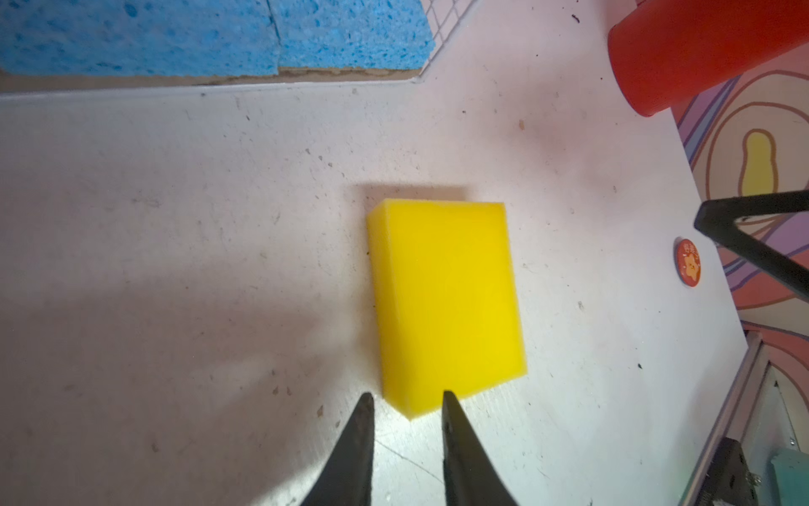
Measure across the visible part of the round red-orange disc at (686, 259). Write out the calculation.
Real size ≈ 4.8 cm
Edges: (682, 240), (693, 285)
Size in pixels = √((693 - 682)² + (285 - 240)²) = 46 px
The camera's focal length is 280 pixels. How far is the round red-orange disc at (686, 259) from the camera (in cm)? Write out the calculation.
Depth = focal length × real size / size in pixels = 280 × 4.8 / 46 = 29.2 cm
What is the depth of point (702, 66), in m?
0.26
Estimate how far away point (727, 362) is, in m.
0.33
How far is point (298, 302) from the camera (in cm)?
12.2
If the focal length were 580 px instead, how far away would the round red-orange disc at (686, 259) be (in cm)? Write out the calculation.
Depth = focal length × real size / size in pixels = 580 × 4.8 / 46 = 60.5 cm
